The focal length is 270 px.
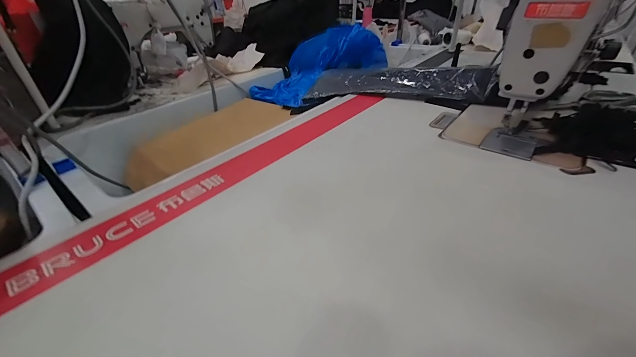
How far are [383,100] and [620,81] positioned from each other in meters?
0.549

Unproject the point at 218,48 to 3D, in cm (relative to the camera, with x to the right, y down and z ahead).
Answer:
(-38.4, -50.5, 105.2)

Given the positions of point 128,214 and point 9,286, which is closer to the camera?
point 9,286

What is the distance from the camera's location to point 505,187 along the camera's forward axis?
0.346 m

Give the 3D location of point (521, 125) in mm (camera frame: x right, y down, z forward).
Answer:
(336, -88, 449)

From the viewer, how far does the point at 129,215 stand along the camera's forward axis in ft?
1.014

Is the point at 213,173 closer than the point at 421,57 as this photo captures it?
Yes

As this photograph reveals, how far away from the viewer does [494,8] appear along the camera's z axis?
3.288 ft

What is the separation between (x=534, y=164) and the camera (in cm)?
35.8

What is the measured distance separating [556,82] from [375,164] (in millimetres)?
247

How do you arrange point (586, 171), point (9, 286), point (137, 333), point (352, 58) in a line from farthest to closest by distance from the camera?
1. point (352, 58)
2. point (586, 171)
3. point (9, 286)
4. point (137, 333)

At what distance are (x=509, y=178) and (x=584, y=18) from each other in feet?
0.628

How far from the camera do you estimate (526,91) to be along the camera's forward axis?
365 mm

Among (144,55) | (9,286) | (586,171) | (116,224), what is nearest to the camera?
(9,286)

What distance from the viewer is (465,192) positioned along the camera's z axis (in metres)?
0.360

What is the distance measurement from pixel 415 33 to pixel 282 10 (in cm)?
76.4

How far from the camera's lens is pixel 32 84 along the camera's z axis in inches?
20.27

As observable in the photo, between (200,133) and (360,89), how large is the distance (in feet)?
1.250

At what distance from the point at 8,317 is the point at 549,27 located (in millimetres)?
599

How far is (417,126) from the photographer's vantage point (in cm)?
46.4

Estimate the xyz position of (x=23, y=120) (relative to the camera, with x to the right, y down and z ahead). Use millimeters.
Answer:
(-446, -88, 411)

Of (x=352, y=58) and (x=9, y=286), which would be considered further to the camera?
(x=352, y=58)

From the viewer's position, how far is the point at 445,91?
54.2 cm
